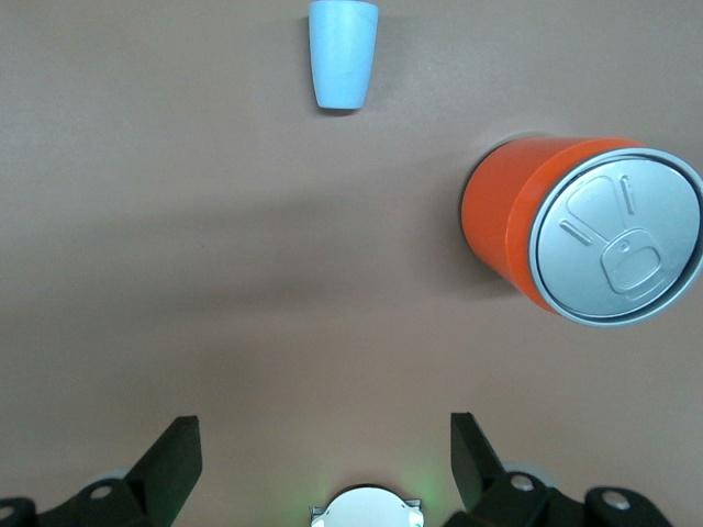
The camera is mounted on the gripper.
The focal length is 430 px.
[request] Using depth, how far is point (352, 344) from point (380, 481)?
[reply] 0.261 metres
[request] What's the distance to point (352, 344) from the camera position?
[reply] 0.630 metres
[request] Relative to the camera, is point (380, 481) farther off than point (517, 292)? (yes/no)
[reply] yes
